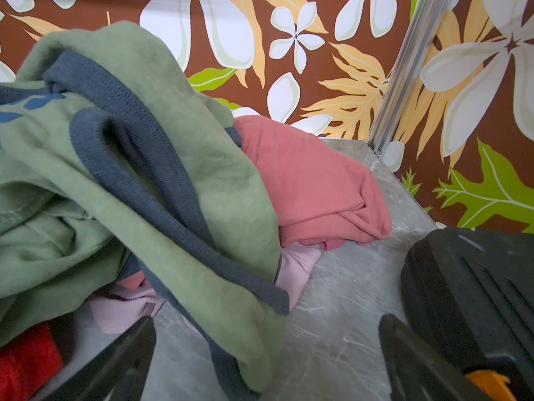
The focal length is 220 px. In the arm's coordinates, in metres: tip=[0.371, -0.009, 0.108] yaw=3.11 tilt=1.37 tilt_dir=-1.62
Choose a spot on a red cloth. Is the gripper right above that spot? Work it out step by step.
Red cloth: pixel (324, 194)
Going straight down, the gripper lands at: (257, 363)
Gap right in the image: about 0.068 m
Gap up in the image: about 0.144 m
Image right, in the arm's axes = (cos(yaw), sin(yaw)) = (cos(3.11), sin(3.11)) = (-1.000, 0.032)
Image up, in the arm's axes = (-sin(yaw), cos(yaw)) = (-0.032, -1.000)
Move = gap right * image right + gap up * image up = 0.068 * (-1.000, 0.032) + 0.144 * (-0.032, -1.000) = (-0.073, -0.142) m
New position = tip + move = (0.371, -0.009) + (-0.073, -0.142) = (0.298, -0.151) m
Distance to move = sqrt((-0.073)^2 + (-0.142)^2) = 0.160 m
Lined up (within 0.02 m)? 0.160 >= 0.02, so no
